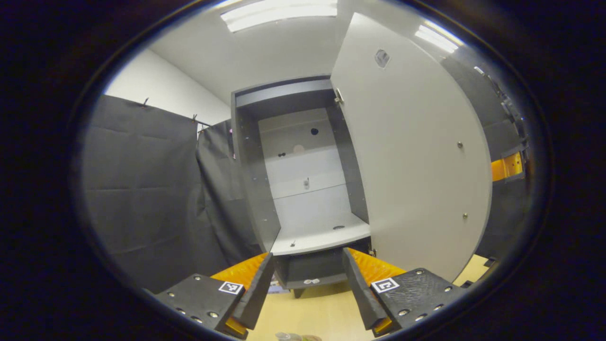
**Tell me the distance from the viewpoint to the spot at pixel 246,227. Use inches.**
Close to 40.0in.

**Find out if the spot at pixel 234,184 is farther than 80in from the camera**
No.

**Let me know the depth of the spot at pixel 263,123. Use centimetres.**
Close to 72.5cm.

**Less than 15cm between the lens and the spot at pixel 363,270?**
Yes.

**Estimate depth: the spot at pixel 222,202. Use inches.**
The spot at pixel 222,202 sits about 40.7in away.

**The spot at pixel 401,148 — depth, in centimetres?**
That's 25.2cm.

